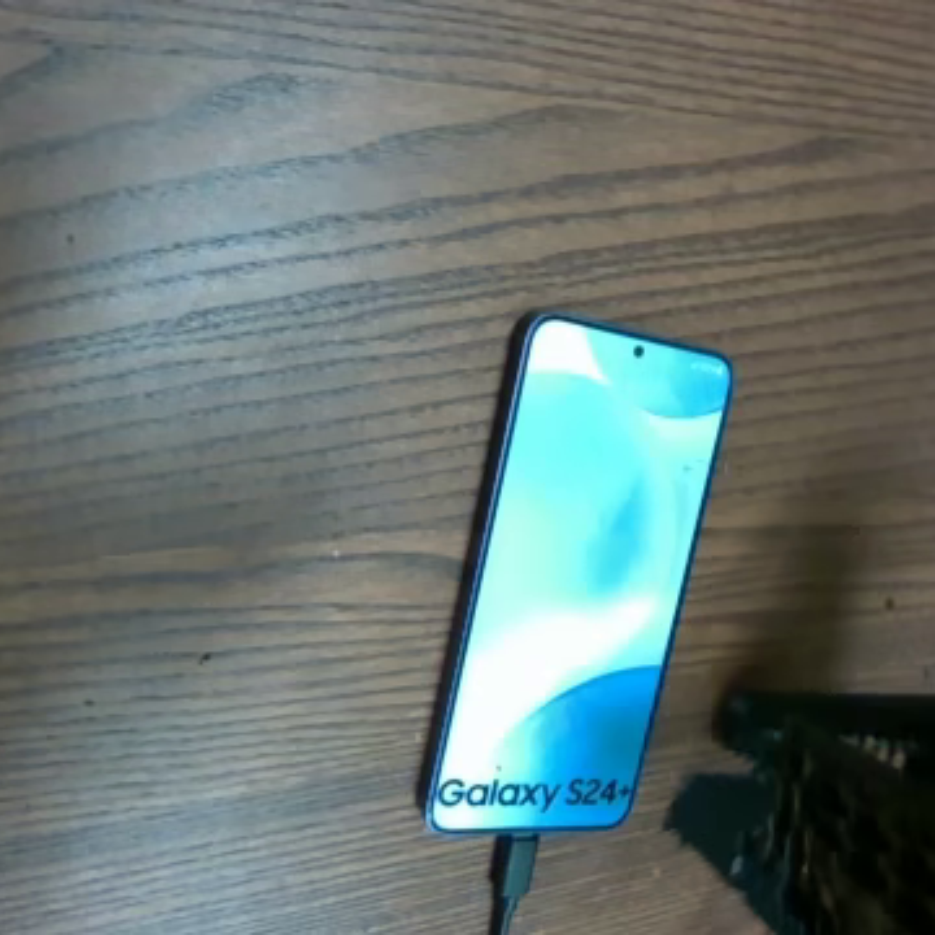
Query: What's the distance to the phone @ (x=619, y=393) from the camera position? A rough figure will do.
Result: 25 cm
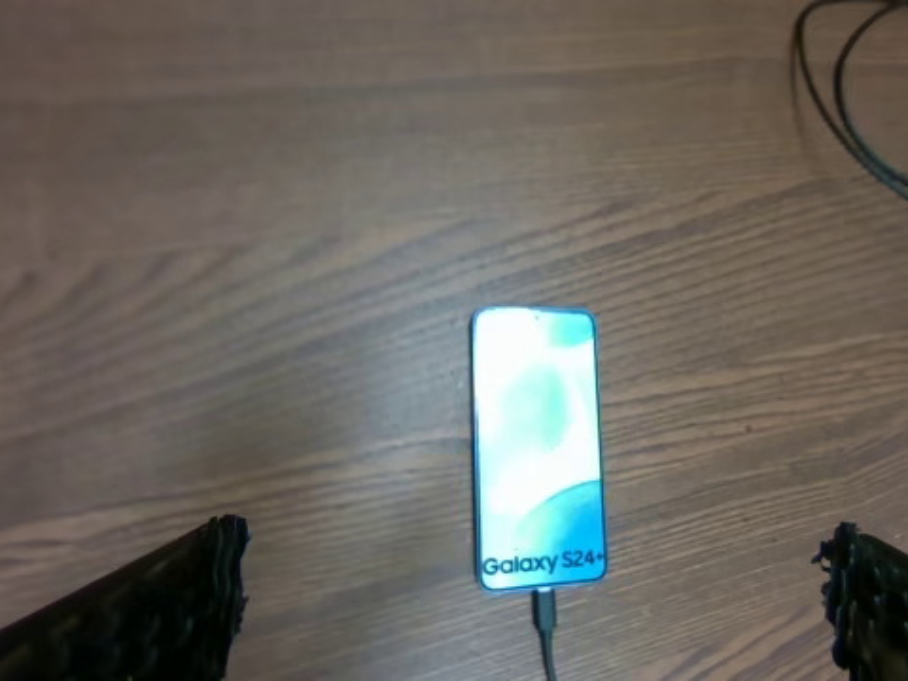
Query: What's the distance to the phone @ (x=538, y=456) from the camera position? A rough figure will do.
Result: 35 cm
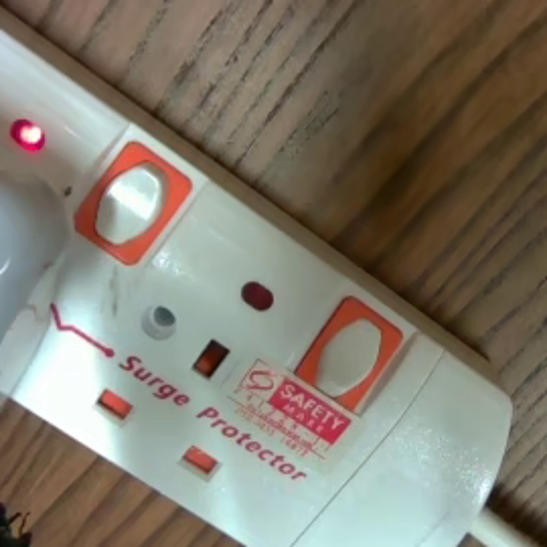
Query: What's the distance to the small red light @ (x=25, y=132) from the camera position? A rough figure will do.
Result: 13 cm
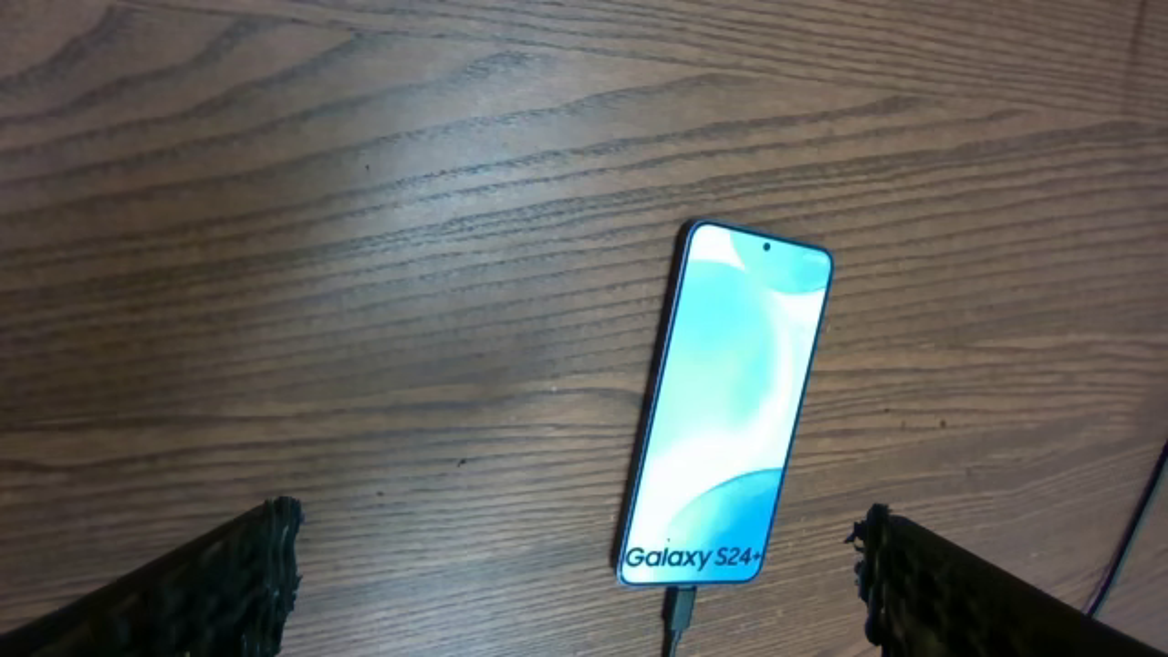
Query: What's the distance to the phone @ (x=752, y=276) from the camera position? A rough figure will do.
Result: 25 cm
